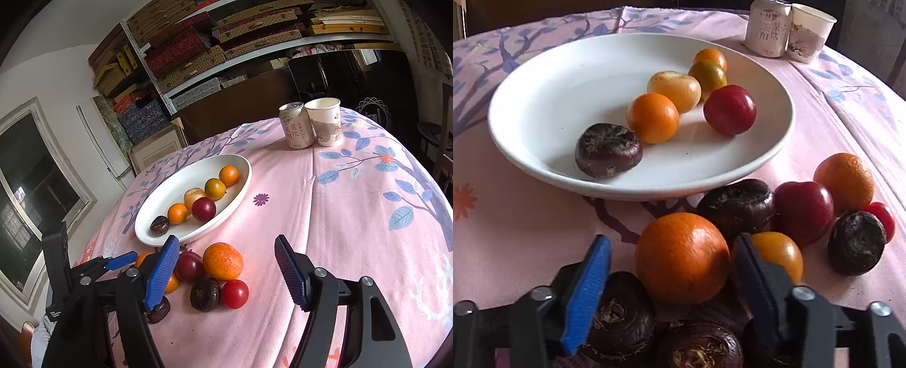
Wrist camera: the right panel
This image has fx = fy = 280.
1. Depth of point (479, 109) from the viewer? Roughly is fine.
22 centimeters
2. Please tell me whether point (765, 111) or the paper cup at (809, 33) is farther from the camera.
the paper cup at (809, 33)
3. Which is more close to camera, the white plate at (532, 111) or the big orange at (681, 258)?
the big orange
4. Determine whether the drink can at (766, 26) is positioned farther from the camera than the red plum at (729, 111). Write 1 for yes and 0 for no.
1
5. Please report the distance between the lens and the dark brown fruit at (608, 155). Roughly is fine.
16 centimeters
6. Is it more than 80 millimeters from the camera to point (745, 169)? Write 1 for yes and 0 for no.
1
